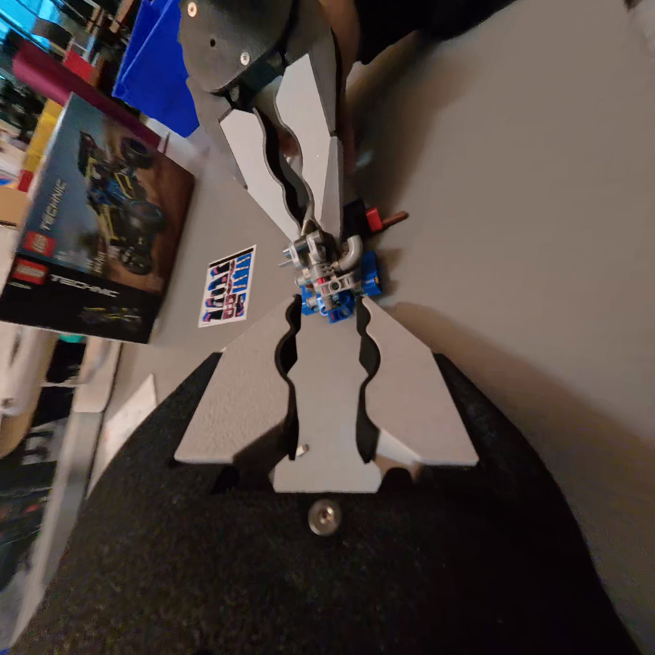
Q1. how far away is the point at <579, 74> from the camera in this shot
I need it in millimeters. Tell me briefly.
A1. 142 millimetres, roughly.

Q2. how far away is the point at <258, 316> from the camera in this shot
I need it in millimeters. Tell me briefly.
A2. 252 millimetres, roughly.

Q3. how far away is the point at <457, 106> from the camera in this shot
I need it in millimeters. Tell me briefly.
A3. 181 millimetres, roughly.

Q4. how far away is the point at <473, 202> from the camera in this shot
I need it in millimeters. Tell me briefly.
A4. 159 millimetres, roughly.

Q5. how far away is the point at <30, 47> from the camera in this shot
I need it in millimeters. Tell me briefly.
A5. 430 millimetres, roughly.

